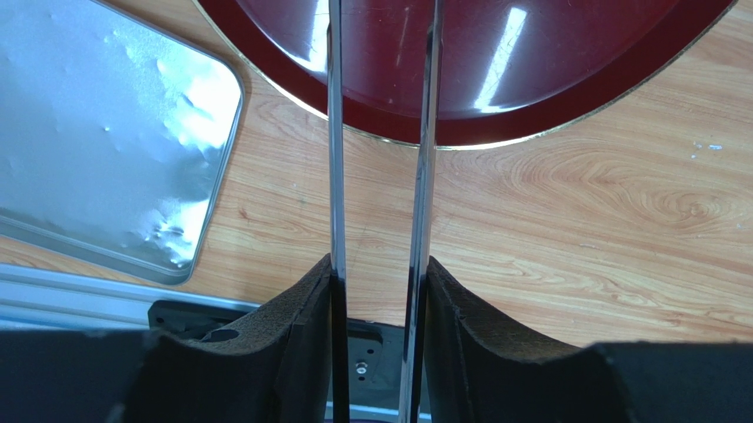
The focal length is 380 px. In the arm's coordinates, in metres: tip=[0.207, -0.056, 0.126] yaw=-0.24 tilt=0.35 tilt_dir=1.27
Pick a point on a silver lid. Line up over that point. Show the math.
Silver lid: at (106, 132)
Where the gripper would land: (378, 152)
Offset right in the image ≈ -0.175 m
Offset up in the image ≈ 0.015 m
Image right, in the arm's axes = (cos(yaw), sin(yaw)) = (cos(-0.24), sin(-0.24)) = (0.971, -0.238)
Image up, in the arm's axes = (-sin(yaw), cos(yaw)) = (0.238, 0.971)
Move = offset right × image right + offset up × image up = -0.175 × (0.971, -0.238) + 0.015 × (0.238, 0.971) = (-0.166, 0.056) m
Target = tip + move = (0.207, -0.056) + (-0.166, 0.056) = (0.041, 0.000) m
Distance to move = √((-0.166)² + 0.056²) = 0.175 m
Lined up to begin with (within 0.02 m)? 0.175 ≥ 0.02, so no
